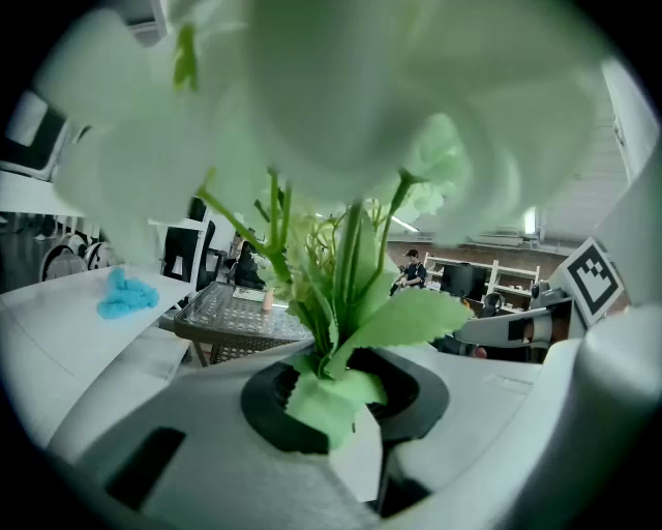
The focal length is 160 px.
Operator: Who's farther from the camera here, the spot at 241,340 or the spot at 438,277? Answer in JSON.
Robot: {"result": "spot at 438,277"}
Operator: How long would a straight line from the spot at 438,277 to the spot at 201,205 be (mm)? Answer in JSON.
Robot: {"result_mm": 5070}
Operator: Estimate depth: the spot at 456,273. Use mm. Answer in JSON.
Robot: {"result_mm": 3630}
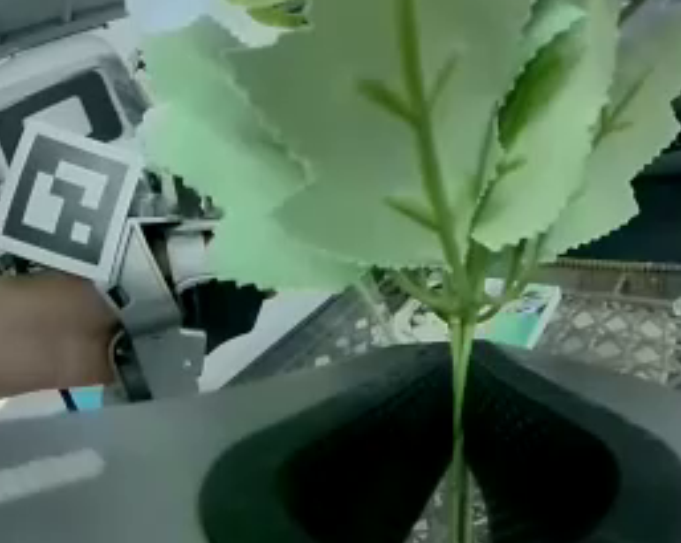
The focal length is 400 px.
Operator: Who's farther from the camera here, the spot at 502,1 or the spot at 602,189? Answer in JSON.
Robot: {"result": "spot at 602,189"}
Operator: How long would a straight line from the spot at 427,133 to the spot at 359,38 be (mm)? Answer in JSON.
Robot: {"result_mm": 22}
Operator: Estimate depth: the spot at 427,133. Use mm. Answer in JSON.
Robot: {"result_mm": 71}
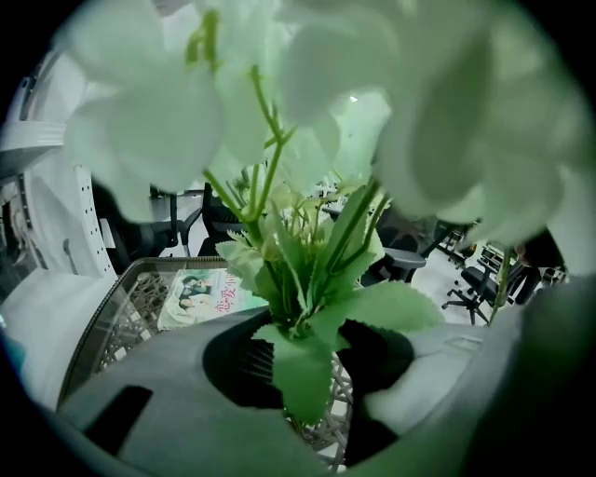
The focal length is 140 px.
Operator: Who's farther from the camera here, the spot at 206,267 or the spot at 210,213? Answer in JSON.
Robot: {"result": "spot at 210,213"}
Operator: How long would a straight line from the spot at 206,267 to the spot at 403,240 be (mm)? Answer in JSON.
Robot: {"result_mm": 945}
Operator: Estimate depth: the spot at 403,240. Use mm. Answer in JSON.
Robot: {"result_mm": 725}
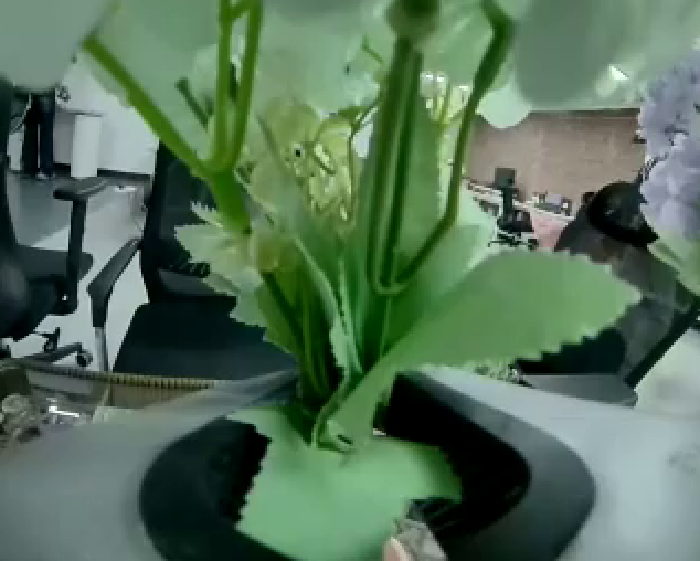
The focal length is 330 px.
Operator: Who's farther from the camera here, the spot at 179,299 or the spot at 266,361? Answer in JSON.
Robot: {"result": "spot at 179,299"}
Operator: How long would a straight line from the spot at 179,299 to the spot at 175,210 be (mm)? Answer in JSON.
Robot: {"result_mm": 274}
Operator: Estimate depth: the spot at 71,168. Use mm. Answer in JSON.
Robot: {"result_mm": 2642}
